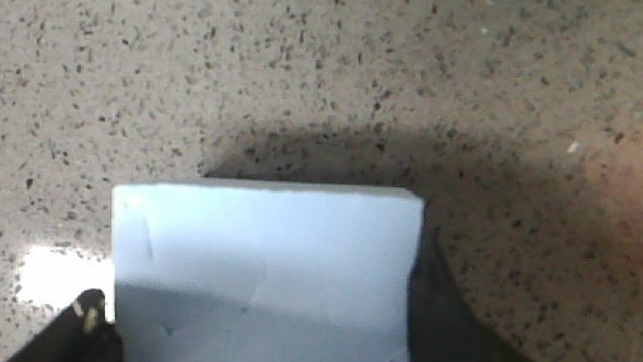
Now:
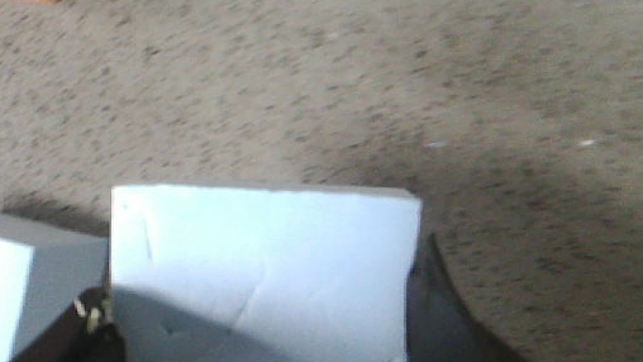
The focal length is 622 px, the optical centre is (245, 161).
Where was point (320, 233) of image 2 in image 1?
moved
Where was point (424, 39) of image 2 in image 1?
[25, 165]
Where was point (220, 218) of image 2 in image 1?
moved
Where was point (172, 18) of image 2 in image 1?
out of view
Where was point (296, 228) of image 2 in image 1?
moved
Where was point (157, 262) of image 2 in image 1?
moved
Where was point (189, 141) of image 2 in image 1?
out of view
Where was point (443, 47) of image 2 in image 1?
[50, 171]
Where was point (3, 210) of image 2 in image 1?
out of view
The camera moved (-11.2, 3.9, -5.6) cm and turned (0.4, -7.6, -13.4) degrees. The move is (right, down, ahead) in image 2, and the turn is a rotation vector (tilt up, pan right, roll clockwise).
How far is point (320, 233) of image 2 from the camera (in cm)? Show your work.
In image 1: it moved, so can't triangulate
Estimated depth ≈ 11.7 cm
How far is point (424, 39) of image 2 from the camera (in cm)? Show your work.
In image 1: (25, 165)
Lens distortion: small
Corrected for the turn = (25, 165) rotated by (-0.4, 7.6, 13.4) degrees = (118, 129)
Disparity in x = 118 - 424 = -306 px
Pixels from centre = 118 - 245 = -127 px
Depth = (focal length × move right - pixels from centre × move ahead) / disparity = (622 × (-11.2) - (-127) × (-5.6)) / (-306) = (-6966.4 - 711.2) / (-306) = -7677.6 / (-306) = 25.1 cm
